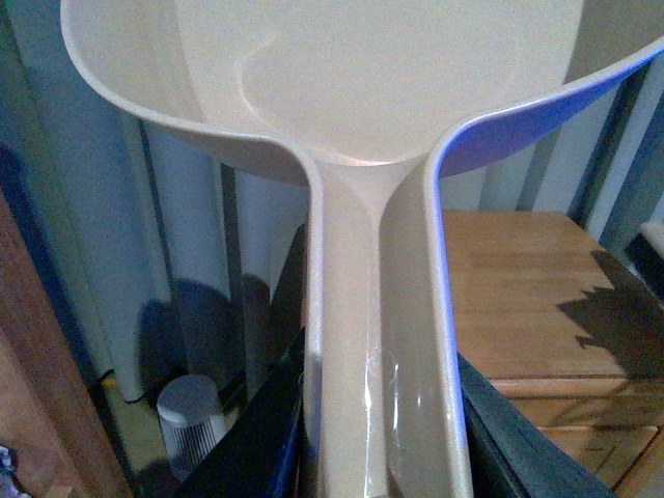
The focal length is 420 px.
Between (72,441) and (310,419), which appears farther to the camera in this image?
(72,441)

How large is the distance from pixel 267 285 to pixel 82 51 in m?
0.693

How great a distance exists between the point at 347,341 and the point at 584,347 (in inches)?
20.18

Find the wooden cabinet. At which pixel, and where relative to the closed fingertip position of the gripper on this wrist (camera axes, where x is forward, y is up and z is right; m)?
(519,281), offset (0.503, -0.019, 0.267)

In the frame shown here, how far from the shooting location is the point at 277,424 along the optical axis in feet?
0.231

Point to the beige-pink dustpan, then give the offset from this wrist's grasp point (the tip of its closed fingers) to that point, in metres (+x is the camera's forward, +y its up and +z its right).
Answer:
(363, 93), offset (0.072, 0.089, 0.005)

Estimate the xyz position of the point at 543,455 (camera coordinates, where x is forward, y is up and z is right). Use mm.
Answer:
(64, -31, 33)

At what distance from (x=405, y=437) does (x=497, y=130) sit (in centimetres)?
6.8

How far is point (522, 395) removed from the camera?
1.501 feet

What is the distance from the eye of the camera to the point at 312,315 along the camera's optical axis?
7.9 cm

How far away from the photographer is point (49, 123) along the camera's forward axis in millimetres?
630

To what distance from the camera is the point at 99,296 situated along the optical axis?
80.5cm

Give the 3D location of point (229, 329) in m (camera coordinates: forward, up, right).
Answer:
(0.886, -0.160, -0.217)

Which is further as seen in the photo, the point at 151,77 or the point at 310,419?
the point at 151,77

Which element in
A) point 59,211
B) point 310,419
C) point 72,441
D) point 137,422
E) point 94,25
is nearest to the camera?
point 310,419

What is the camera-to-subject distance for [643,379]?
0.460 meters

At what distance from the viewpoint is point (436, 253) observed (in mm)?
80

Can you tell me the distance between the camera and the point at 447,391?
0.070 m
